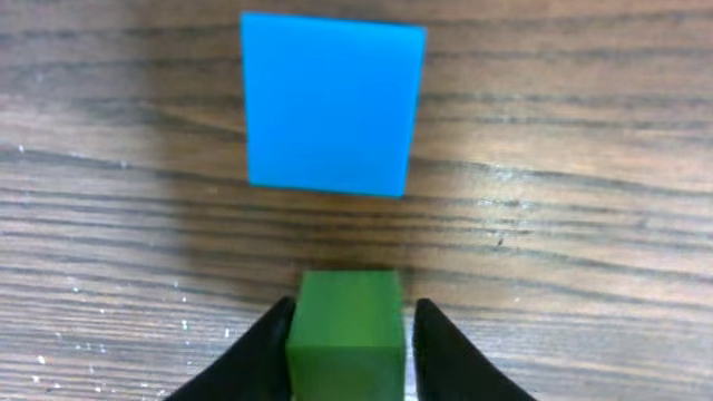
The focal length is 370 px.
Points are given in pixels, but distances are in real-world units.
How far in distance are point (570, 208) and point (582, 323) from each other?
0.040m

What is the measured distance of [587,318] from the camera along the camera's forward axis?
0.107 meters

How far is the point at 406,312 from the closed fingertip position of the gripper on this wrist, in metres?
0.017

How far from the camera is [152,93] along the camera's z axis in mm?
84

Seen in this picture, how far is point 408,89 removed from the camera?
0.179 feet

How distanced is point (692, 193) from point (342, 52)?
0.312 feet

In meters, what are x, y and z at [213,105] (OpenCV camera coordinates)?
(-0.033, -0.023, 0.084)

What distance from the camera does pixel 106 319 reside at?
113mm

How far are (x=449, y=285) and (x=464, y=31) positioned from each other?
0.065 meters

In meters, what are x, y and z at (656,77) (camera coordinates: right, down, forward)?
(0.066, -0.028, 0.080)

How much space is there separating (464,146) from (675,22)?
0.048 metres

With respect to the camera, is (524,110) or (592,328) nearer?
(524,110)

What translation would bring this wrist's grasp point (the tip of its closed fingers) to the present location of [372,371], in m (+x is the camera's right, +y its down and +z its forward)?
(0.004, 0.005, -0.021)

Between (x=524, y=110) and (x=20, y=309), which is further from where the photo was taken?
(x=20, y=309)

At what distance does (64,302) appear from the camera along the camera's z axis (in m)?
0.111

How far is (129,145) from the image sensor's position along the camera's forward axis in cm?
8.9

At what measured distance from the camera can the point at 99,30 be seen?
0.079m

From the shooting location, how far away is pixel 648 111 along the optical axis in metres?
0.083

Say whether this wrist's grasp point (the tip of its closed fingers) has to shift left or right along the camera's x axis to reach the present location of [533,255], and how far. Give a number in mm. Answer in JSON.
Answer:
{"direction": "right", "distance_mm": 48}

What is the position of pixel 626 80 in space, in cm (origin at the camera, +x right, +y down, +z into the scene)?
(6.0, -2.7, 8.0)

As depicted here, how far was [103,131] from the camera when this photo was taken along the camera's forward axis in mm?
88

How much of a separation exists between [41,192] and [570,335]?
0.508ft

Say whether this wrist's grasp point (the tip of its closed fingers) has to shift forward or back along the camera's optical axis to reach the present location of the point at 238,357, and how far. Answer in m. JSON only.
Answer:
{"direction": "back", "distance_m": 0.033}

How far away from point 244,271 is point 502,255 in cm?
7.2

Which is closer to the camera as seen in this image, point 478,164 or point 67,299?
point 478,164
